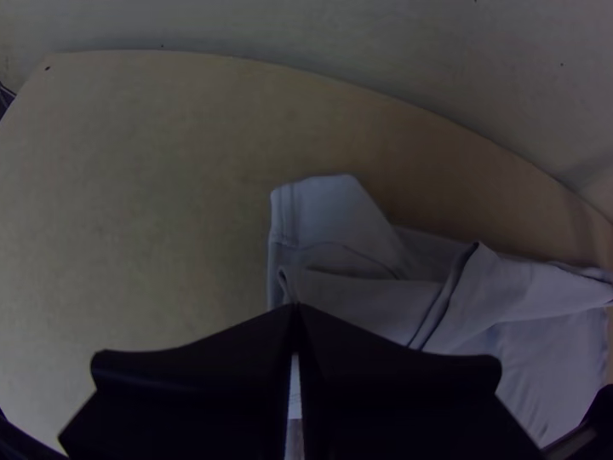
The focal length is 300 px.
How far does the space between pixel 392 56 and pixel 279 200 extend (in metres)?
0.201

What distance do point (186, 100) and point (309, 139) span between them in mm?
109

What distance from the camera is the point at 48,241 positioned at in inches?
5.82

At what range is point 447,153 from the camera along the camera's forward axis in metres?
0.288

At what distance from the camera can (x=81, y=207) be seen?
16.3 centimetres

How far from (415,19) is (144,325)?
1.097ft

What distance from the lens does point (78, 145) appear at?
176mm

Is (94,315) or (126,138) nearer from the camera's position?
(94,315)

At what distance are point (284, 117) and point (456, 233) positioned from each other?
0.609 feet

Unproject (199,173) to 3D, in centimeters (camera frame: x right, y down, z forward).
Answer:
(-7.6, -4.1, 19.7)

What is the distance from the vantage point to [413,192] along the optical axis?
248mm

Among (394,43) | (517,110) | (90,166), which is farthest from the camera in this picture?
(517,110)

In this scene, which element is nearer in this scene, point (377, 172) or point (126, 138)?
point (126, 138)

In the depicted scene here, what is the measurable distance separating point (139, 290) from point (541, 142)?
0.506 m

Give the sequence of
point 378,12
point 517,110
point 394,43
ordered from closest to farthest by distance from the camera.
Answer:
point 378,12
point 394,43
point 517,110

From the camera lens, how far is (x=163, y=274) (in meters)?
0.167

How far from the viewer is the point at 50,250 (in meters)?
0.147

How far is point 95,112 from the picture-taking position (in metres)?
0.190

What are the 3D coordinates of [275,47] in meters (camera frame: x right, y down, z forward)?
(-0.030, -0.189, 0.261)

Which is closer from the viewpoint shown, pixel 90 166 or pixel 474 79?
pixel 90 166

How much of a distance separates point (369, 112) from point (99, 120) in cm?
24.9

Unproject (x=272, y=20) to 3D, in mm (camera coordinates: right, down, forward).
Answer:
(-30, -203, 231)

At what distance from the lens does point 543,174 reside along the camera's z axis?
0.371 metres
